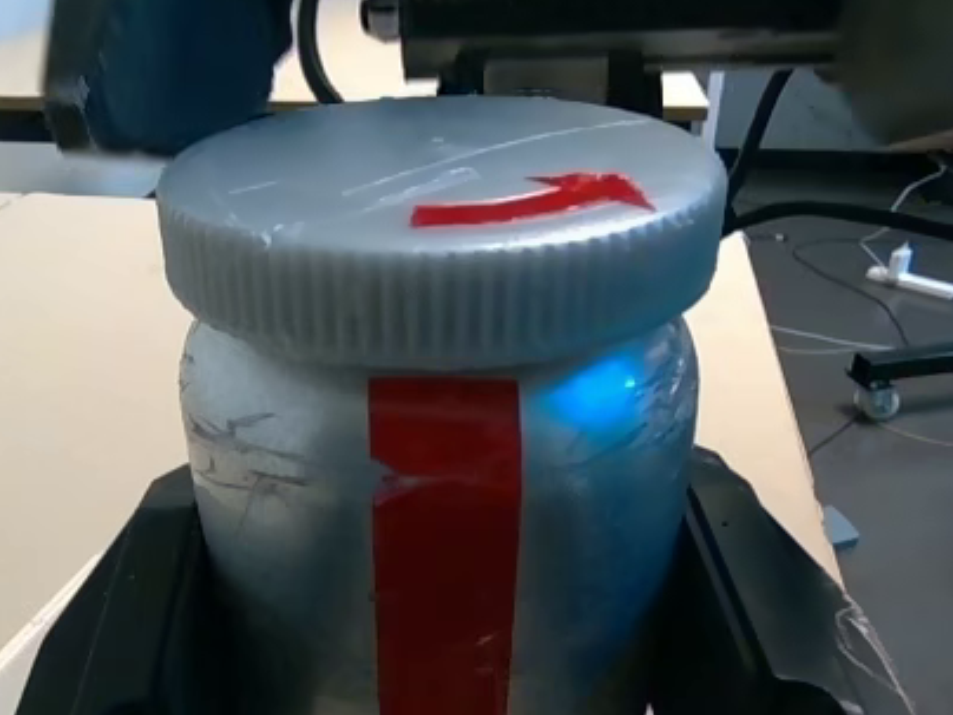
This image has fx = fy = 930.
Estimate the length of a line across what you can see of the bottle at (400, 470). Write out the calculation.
True span ≈ 5.0 cm
Opposite edges: (192, 470), (685, 470)
Span in the image = 685 - 192 = 493 px
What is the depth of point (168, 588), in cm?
9.3
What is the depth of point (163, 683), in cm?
8.3
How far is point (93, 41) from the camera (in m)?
0.091
